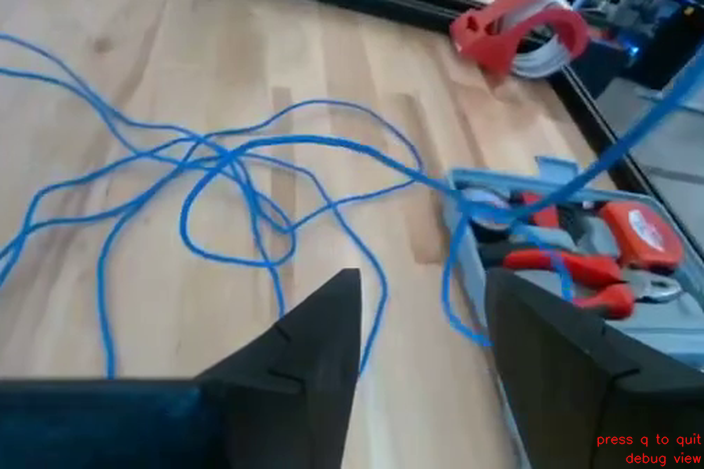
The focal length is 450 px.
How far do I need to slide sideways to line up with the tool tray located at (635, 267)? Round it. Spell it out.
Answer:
right by seventeen centimetres
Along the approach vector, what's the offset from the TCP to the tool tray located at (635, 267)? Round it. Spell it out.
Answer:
nineteen centimetres
